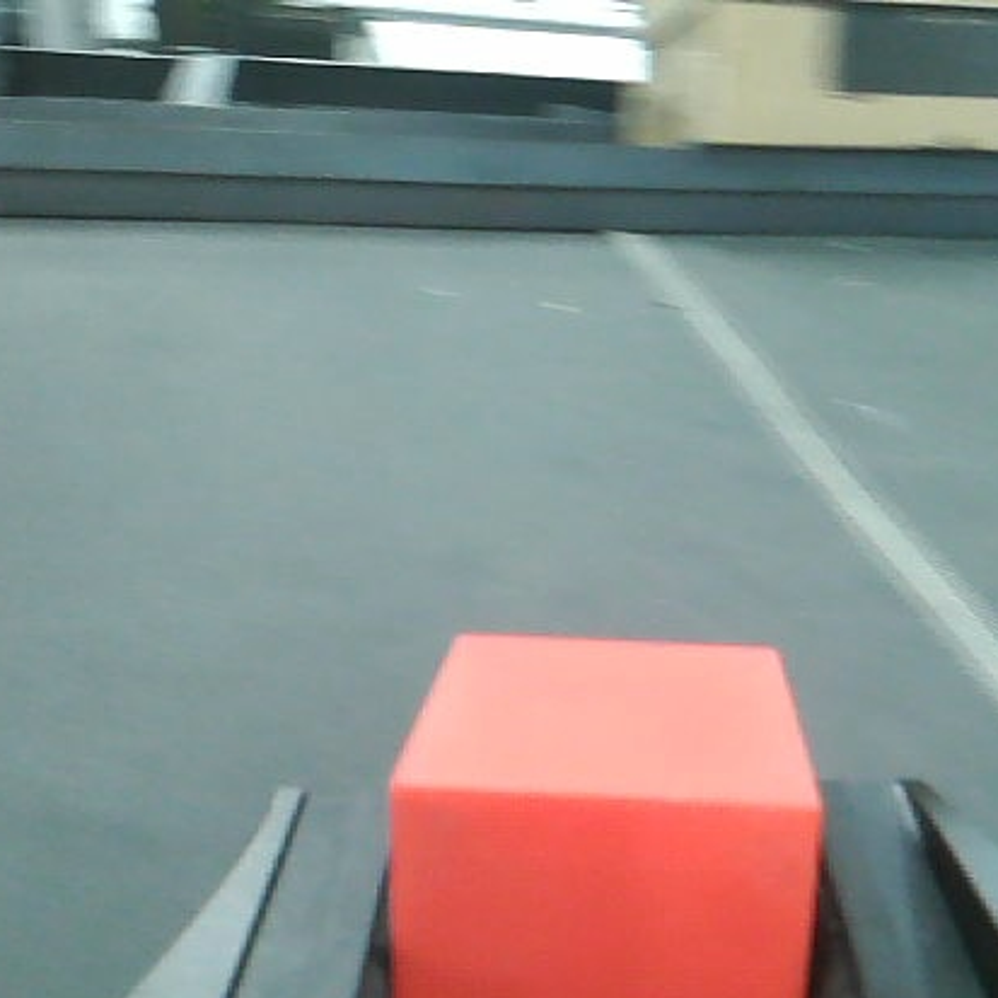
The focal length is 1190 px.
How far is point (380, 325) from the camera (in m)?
0.874
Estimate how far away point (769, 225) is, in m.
1.202
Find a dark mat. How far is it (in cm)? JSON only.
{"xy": [177, 484], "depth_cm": 63.9}
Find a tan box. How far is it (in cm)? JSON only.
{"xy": [950, 73], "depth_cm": 115.7}
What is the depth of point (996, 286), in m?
1.084
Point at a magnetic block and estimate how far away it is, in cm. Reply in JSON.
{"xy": [602, 883], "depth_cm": 9.8}
